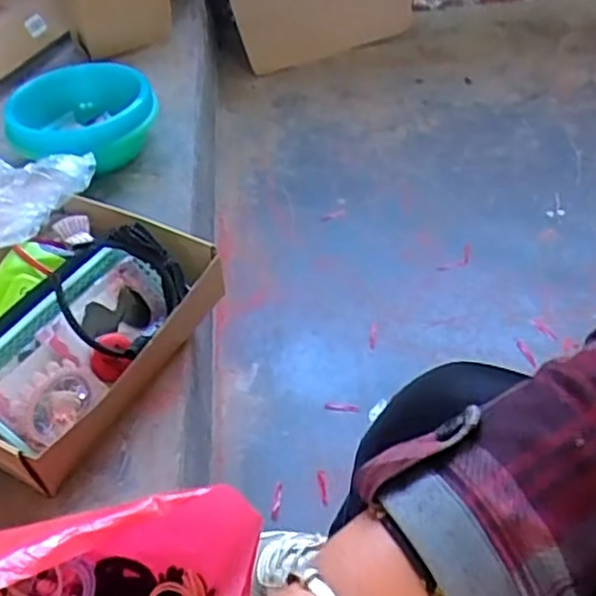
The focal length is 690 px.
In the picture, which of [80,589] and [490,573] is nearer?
[490,573]

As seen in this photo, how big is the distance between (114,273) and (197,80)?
765 mm

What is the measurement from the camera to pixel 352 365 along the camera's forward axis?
105.3 cm

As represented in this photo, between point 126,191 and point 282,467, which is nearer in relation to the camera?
point 282,467

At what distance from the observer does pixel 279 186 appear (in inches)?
56.34

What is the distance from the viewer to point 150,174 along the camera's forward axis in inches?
44.99

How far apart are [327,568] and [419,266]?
943mm

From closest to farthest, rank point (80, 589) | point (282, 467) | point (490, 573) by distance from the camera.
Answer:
point (490, 573)
point (80, 589)
point (282, 467)

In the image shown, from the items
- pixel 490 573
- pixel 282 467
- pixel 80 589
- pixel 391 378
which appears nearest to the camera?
pixel 490 573

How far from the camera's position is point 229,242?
127.0 cm

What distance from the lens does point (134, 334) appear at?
2.595 feet

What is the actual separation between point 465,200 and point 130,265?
72.0 cm

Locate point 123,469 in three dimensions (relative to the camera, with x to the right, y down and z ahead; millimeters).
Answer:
(-183, 180, 729)

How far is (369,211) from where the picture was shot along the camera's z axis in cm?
133.0

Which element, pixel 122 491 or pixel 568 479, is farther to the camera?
pixel 122 491

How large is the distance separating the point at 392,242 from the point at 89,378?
0.705 metres

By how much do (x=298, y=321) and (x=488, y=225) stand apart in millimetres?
403

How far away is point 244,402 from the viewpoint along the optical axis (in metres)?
1.019

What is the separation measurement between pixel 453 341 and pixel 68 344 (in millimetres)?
595

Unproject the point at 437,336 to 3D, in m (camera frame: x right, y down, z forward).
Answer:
(0.217, 0.060, 1.089)

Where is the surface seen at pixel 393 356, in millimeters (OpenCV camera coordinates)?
(146, 89, 1061)

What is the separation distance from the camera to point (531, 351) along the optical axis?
1019mm

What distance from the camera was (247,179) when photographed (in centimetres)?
147.7
